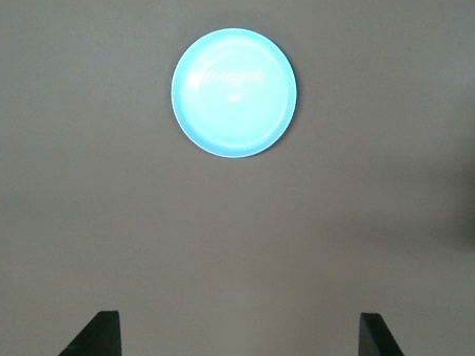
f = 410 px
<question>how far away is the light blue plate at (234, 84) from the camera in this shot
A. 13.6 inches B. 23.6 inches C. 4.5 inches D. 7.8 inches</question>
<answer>B</answer>
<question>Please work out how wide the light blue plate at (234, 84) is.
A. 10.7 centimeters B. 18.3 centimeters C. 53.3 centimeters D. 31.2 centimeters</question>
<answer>B</answer>
